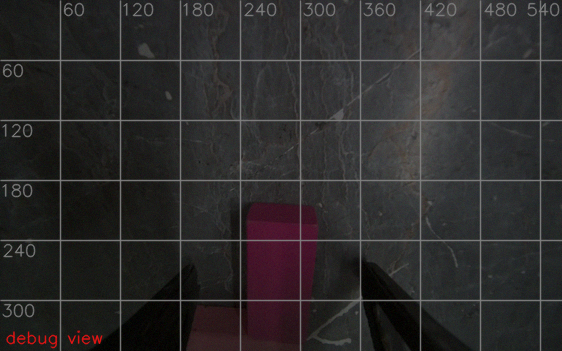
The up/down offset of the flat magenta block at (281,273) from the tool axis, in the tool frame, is 14 mm up.
